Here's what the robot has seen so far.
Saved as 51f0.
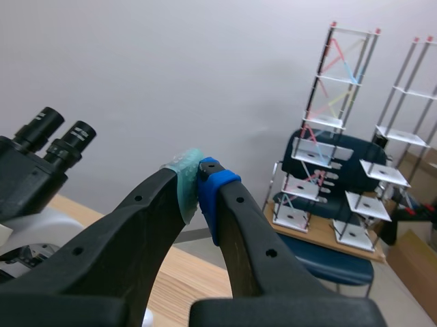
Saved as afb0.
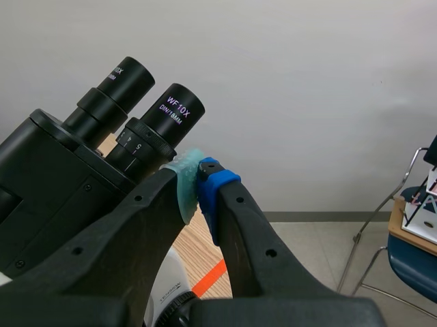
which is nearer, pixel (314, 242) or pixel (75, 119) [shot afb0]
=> pixel (75, 119)
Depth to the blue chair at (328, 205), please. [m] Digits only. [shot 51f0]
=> 1.317
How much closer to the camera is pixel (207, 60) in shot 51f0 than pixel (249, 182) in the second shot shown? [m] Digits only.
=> 0.179
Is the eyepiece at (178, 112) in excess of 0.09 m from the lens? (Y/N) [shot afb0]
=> Y
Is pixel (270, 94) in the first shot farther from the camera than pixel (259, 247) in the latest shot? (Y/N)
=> Y
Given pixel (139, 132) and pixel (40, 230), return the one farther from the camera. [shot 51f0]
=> pixel (139, 132)
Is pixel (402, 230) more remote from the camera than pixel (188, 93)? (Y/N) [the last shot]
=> Y
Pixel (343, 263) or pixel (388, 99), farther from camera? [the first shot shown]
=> pixel (388, 99)
